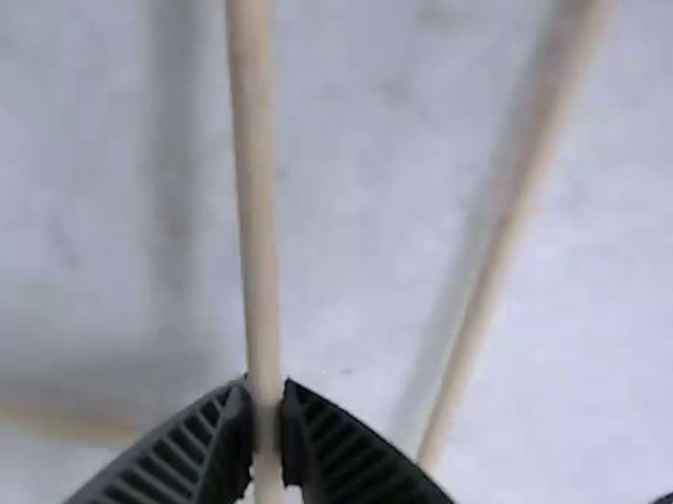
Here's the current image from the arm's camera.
Estimate the camera's range to the surface at (x=47, y=58). Tell me briefly.

About 12.2cm.

Distance, the surface at (x=160, y=299) to the surface at (x=115, y=236)? Tell me briefly.

approx 2.0cm

From where the camera stands, is the surface at (x=338, y=441) or the surface at (x=33, y=190) closer? Tell me briefly.

Should be the surface at (x=338, y=441).

Estimate the true distance between the surface at (x=33, y=190) and the surface at (x=496, y=31). Tell me briefly.

About 10.0cm apart.

Depth reading at the surface at (x=115, y=236)? Tell me briefly.

I'd say 14.5cm.

How much distance separates the camera from the surface at (x=496, y=31)? Tell me briefly.

The camera is 14.0cm from the surface at (x=496, y=31).

I want to know how far the surface at (x=160, y=299) is from the camera. Tell me briefly.

The camera is 15.7cm from the surface at (x=160, y=299).

depth of the surface at (x=80, y=220)
Tell me briefly.

Depth: 14.1cm.

